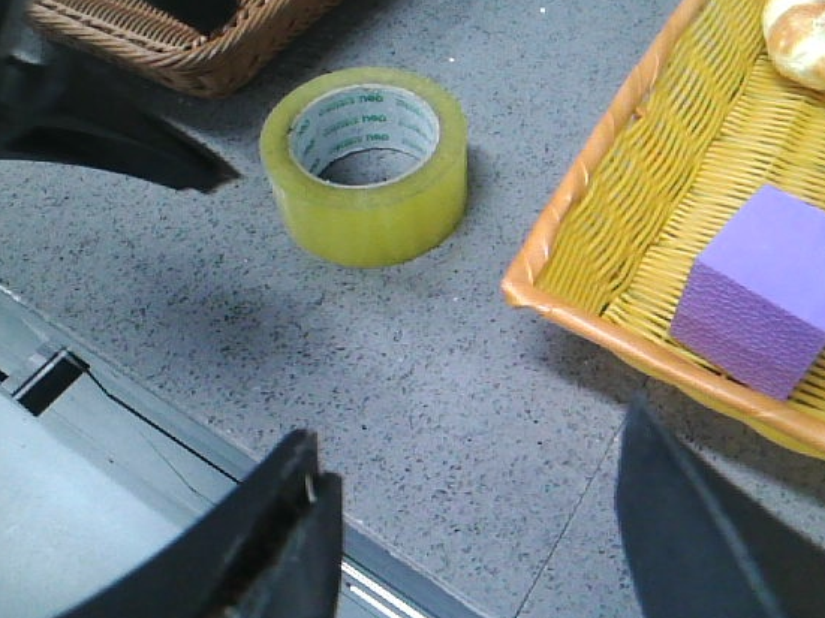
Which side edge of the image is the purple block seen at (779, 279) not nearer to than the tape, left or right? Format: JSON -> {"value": "left"}
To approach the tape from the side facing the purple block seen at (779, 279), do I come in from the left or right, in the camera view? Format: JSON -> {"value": "right"}
